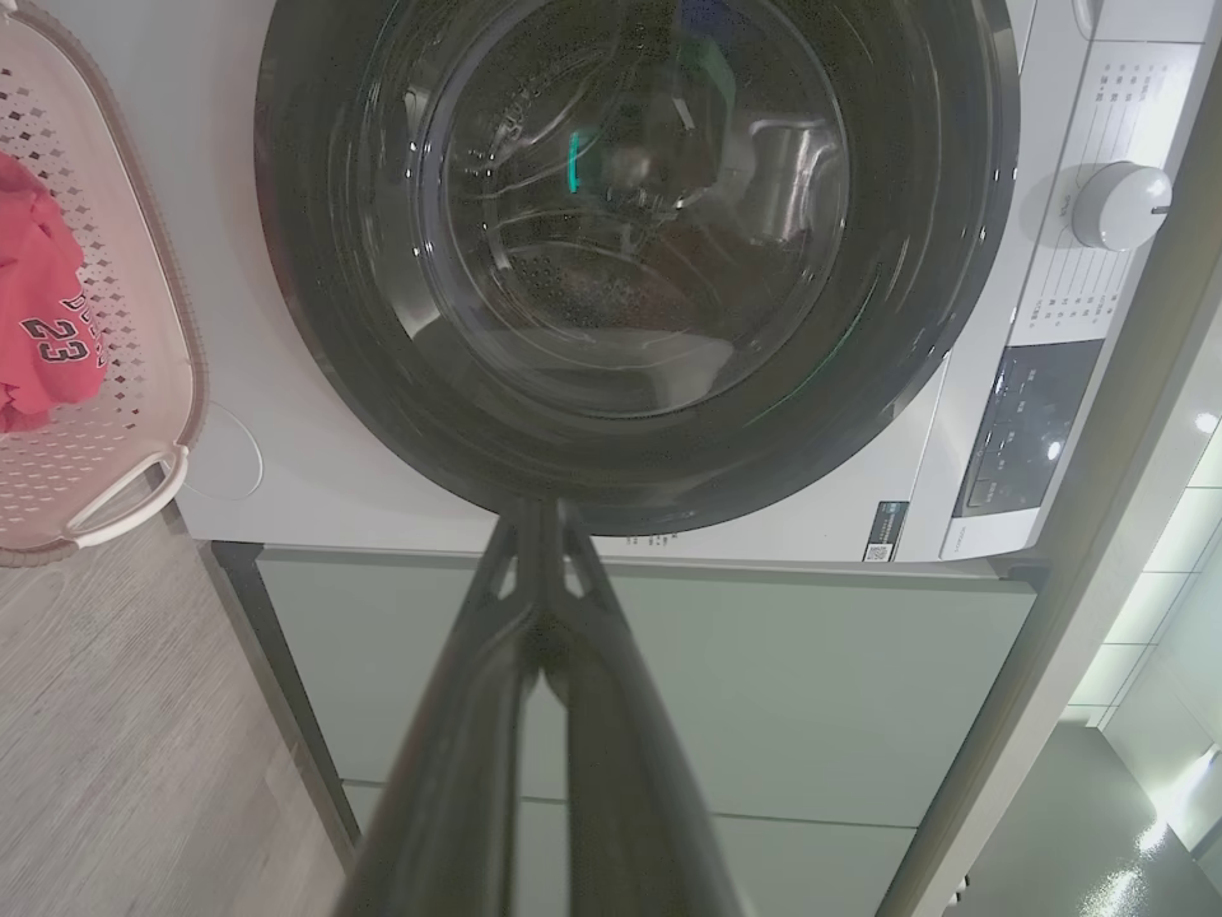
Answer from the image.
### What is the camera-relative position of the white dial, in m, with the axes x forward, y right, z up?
(0.401, 0.377, 0.186)

